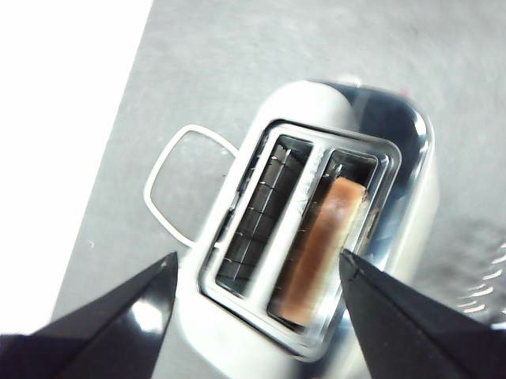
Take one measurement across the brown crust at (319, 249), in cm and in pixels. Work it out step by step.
Real span ~ 11.1 cm
Edge pixels: (288, 320), (350, 180)
Apparent span = sqrt((350 - 288)**2 + (320 - 180)**2) = 153 px
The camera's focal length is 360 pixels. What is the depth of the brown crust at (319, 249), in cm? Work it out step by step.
Depth = focal length * real span / apparent span = 360 * 11.1 / 153 = 26.1 cm
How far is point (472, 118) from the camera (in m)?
0.41
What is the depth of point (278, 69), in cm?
55.1
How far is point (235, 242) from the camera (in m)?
0.31
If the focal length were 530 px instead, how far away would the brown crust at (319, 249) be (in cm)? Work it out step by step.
Depth = focal length * real span / apparent span = 530 * 11.1 / 153 = 38.5 cm
